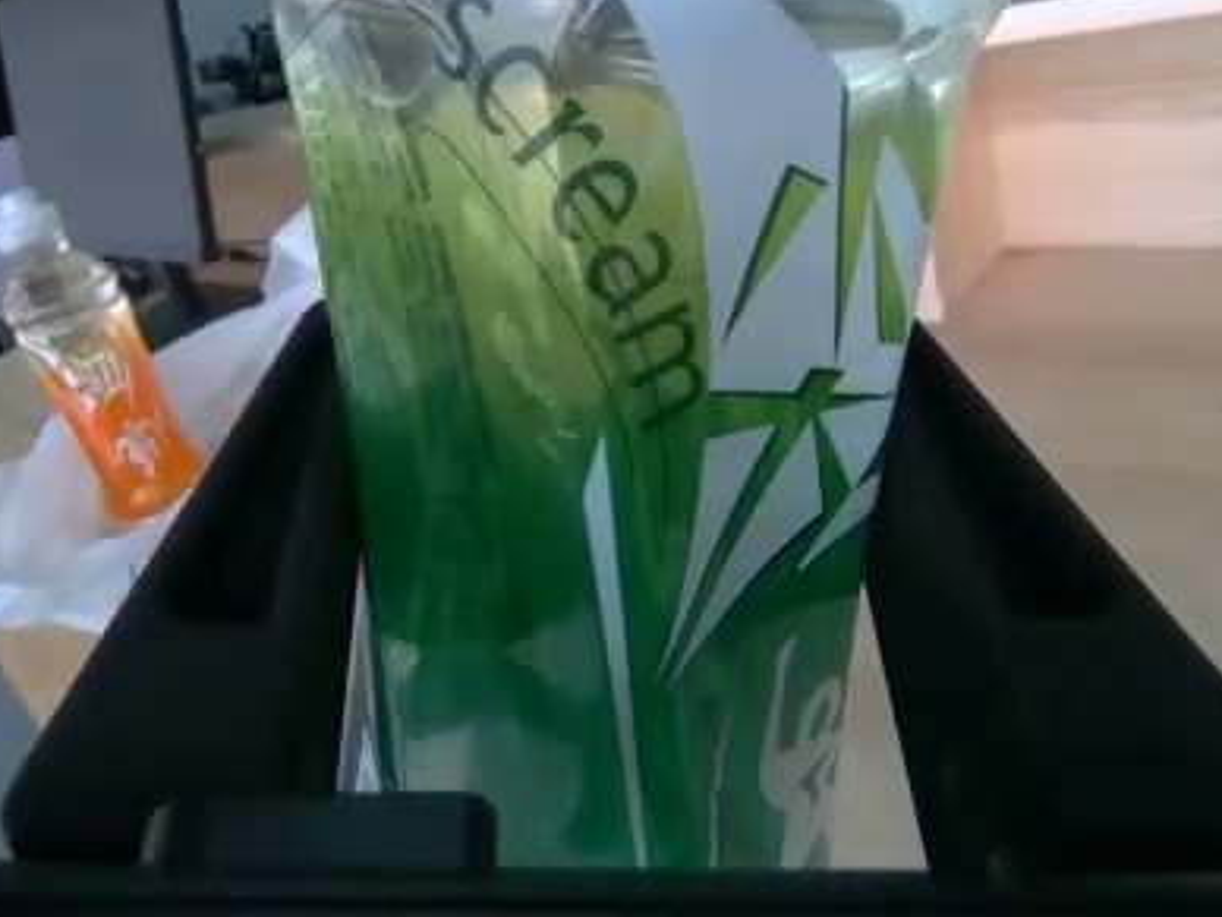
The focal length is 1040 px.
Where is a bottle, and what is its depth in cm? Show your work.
Pixel: (74, 322)
Opposite edges: (40, 374), (136, 326)
Size in pixels = √((136 − 40)² + (374 − 326)²) = 107 px
True size ≈ 6.2 cm
Distance from the camera = focal length × true size / size in pixels = 1040 × 6.2 / 107 = 60.3 cm
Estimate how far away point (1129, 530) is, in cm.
38.2
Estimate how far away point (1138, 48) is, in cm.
52.2
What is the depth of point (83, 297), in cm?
62.1
